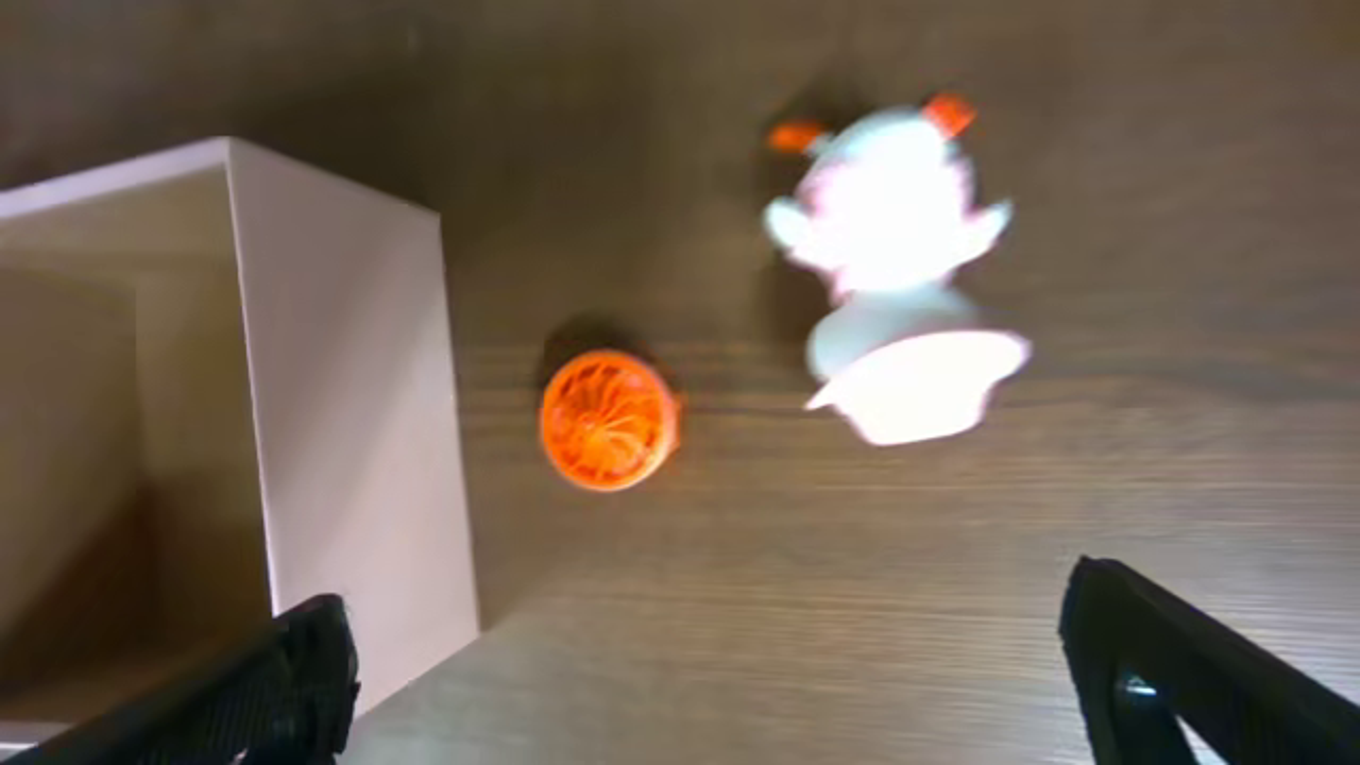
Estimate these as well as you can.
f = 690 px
dist the orange disc @ <610, 411> to the white toy @ <880, 224> ... 11cm
closer to camera (the white toy vs the orange disc @ <610, 411>) ... the white toy
the orange disc @ <610, 411> width across ... 5cm
